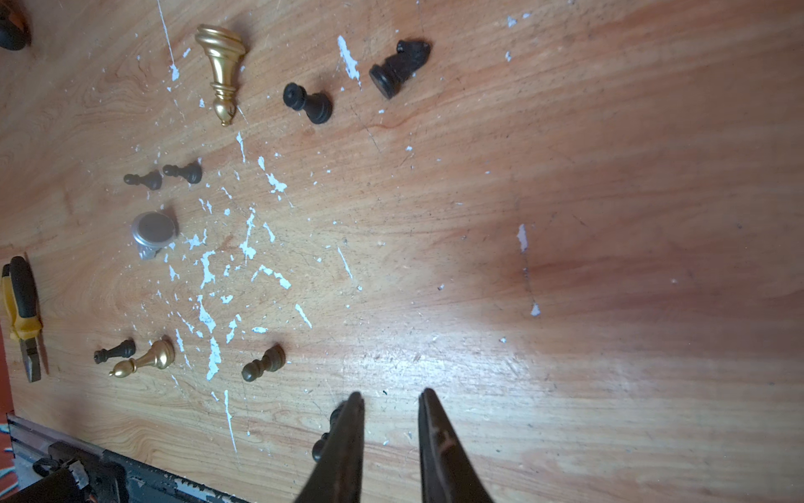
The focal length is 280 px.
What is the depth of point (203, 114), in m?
0.229
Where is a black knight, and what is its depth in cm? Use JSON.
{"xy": [400, 66], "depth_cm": 14.9}
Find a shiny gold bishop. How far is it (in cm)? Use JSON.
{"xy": [222, 70], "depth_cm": 19.6}
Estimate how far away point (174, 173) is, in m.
0.221
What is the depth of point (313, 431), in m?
0.204
